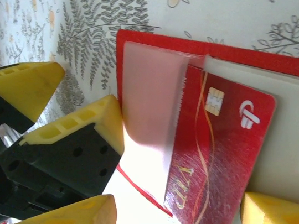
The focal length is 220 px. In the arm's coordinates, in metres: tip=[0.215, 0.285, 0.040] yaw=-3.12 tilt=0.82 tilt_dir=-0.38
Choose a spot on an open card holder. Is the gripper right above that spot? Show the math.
Open card holder: pixel (246, 53)
Spot straight below the gripper: (206, 188)
Offset right in the image ≈ 0.016 m
Offset up in the image ≈ 0.063 m
Image right, in the arm's axes = (cos(yaw), sin(yaw)) = (cos(-3.12), sin(-3.12)) = (-1.000, -0.022)
Image up, in the arm's axes = (-sin(yaw), cos(yaw)) = (0.022, -1.000)
Move = offset right · image right + offset up · image up = 0.016 · (-1.000, -0.022) + 0.063 · (0.022, -1.000) = (-0.015, -0.063) m
Target = tip + move = (0.215, 0.285) + (-0.015, -0.063) = (0.200, 0.222) m
Distance to move = √((-0.015)² + (-0.063)²) = 0.065 m
Lined up (within 0.02 m)? 0.065 ≥ 0.02, so no
